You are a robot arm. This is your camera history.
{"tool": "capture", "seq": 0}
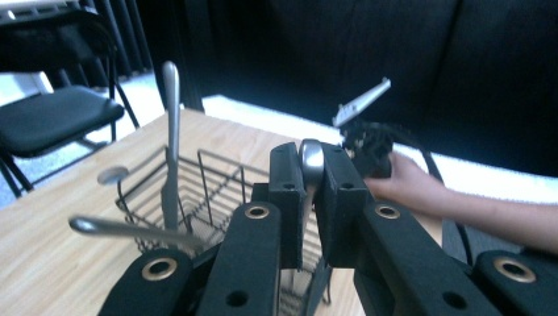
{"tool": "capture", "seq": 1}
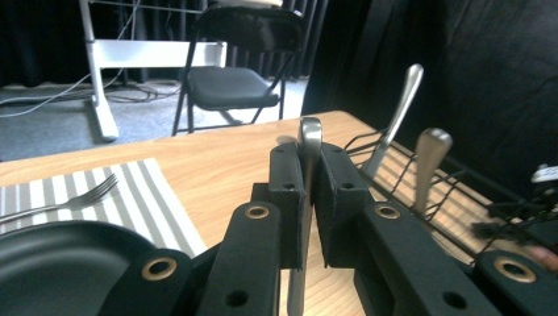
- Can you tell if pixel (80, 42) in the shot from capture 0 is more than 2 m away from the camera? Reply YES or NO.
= NO
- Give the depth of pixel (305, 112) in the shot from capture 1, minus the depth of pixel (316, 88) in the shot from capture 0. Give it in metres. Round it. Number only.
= 0.3
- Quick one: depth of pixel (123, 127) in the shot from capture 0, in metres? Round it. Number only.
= 1.7
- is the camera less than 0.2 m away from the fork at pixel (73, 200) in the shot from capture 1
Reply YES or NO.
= NO
